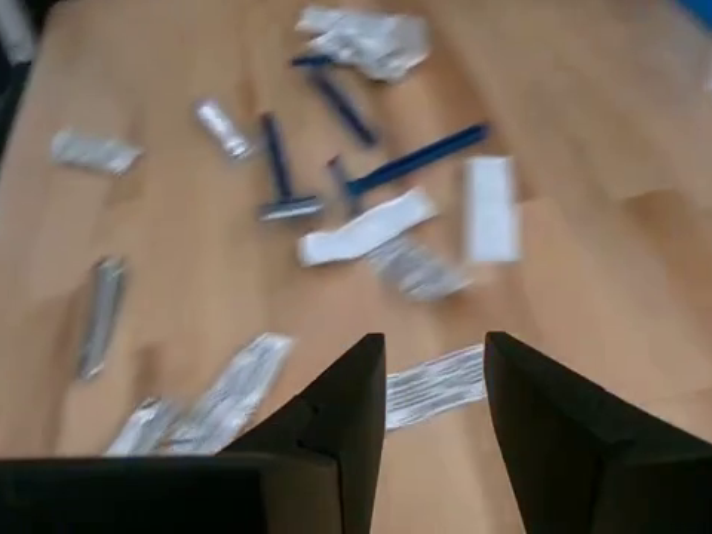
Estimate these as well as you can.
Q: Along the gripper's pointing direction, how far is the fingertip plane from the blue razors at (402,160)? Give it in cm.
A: 23.6 cm forward.
